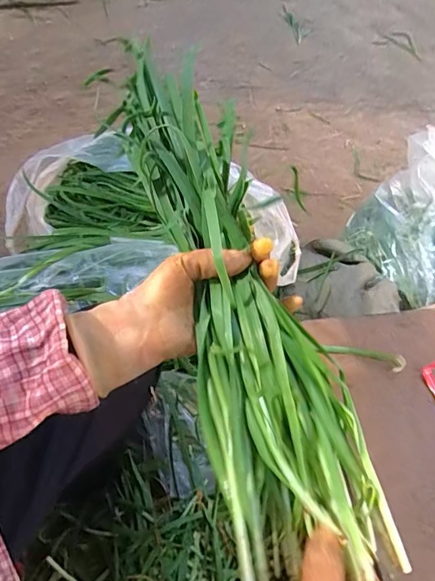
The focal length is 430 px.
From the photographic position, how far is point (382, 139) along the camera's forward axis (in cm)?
148.2

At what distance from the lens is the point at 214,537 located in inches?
20.07

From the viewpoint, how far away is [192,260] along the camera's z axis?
1.120ft

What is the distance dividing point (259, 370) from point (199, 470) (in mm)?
299

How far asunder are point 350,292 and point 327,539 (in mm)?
672

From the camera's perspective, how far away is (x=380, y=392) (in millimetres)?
503

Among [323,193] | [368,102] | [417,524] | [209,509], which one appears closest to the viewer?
[417,524]

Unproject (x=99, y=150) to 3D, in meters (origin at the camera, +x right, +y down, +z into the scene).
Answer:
(-0.264, -0.312, 0.964)

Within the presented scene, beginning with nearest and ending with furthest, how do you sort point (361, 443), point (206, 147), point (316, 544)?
point (316, 544) < point (361, 443) < point (206, 147)

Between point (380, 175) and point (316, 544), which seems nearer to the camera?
point (316, 544)

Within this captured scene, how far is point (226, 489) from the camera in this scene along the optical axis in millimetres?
291

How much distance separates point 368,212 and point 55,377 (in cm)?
90.6

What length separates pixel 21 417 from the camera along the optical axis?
0.992ft

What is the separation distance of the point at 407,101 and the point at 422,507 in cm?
160.4

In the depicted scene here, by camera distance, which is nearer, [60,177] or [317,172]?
[60,177]

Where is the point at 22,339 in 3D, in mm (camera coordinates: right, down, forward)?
(-145, 37, 312)

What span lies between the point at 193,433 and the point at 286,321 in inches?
11.97

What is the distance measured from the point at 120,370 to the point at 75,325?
0.05 metres

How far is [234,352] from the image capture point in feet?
0.97

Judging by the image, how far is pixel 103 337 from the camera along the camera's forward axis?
0.33m

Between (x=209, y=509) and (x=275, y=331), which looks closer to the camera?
(x=275, y=331)

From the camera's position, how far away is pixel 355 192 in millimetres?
1315

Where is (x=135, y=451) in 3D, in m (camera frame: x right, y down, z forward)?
(-0.114, 0.222, 0.580)
